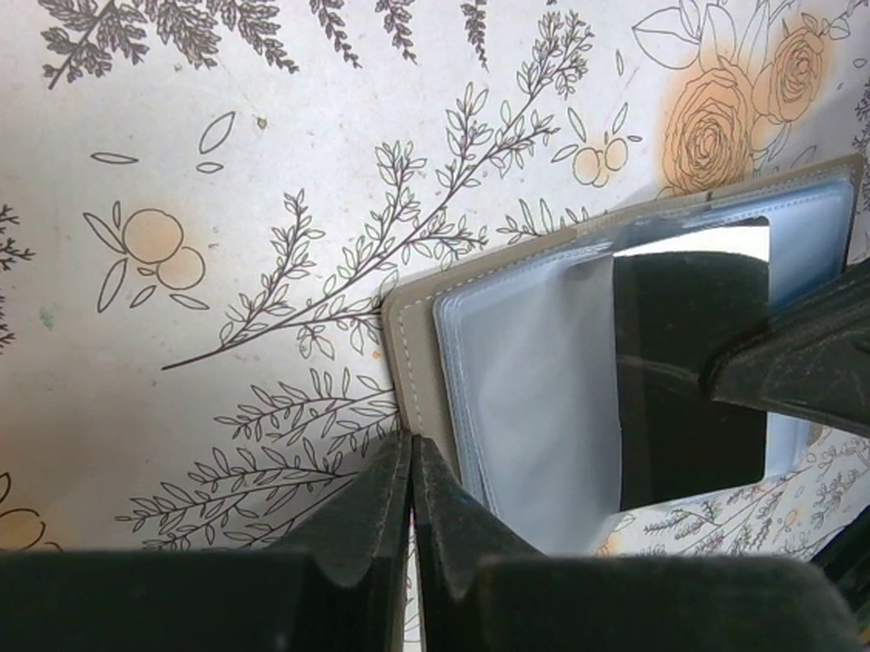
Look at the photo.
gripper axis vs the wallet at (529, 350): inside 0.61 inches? nope
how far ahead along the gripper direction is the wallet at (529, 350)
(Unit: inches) 0.9
